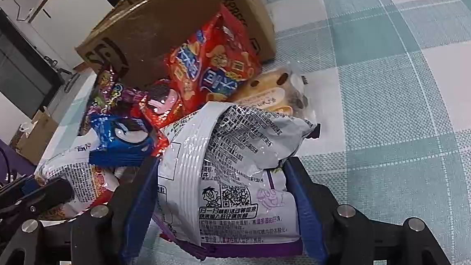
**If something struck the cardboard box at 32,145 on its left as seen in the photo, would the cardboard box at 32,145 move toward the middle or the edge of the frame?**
the middle

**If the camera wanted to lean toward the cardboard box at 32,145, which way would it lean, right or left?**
left

